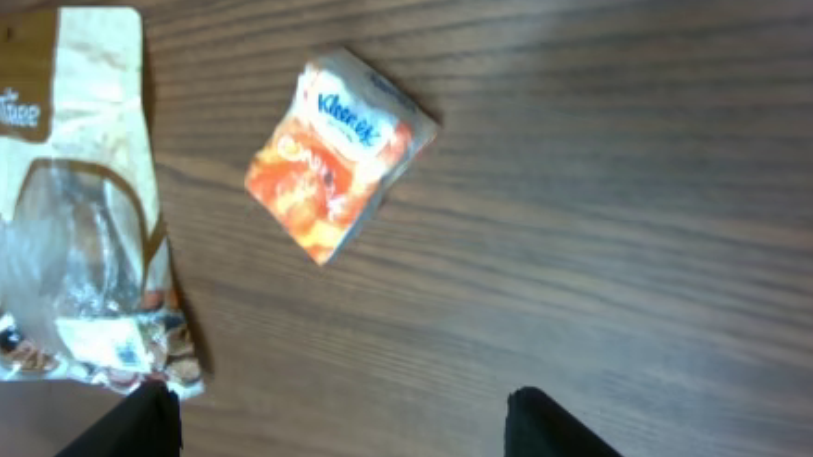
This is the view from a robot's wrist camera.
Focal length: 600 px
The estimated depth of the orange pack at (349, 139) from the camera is 0.222 metres.
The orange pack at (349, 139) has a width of 0.049 metres.
